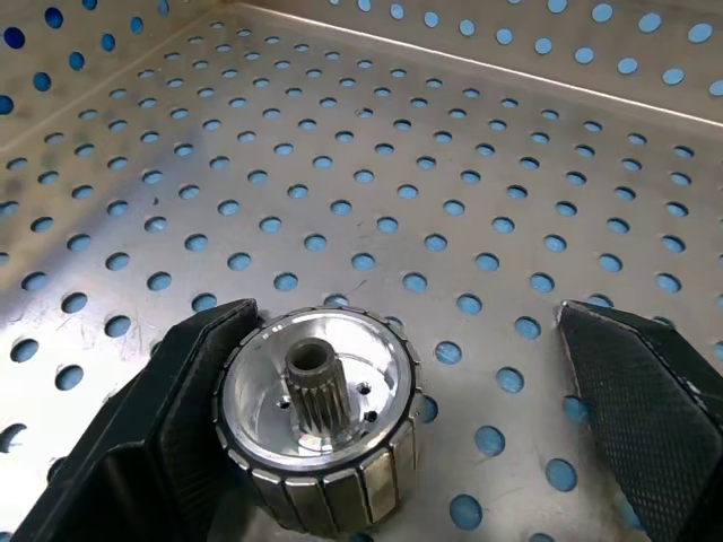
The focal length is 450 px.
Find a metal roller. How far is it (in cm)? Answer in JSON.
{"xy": [322, 427], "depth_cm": 7.2}
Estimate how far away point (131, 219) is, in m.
0.130
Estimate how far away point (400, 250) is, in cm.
12.2
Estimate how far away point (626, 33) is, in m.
0.151
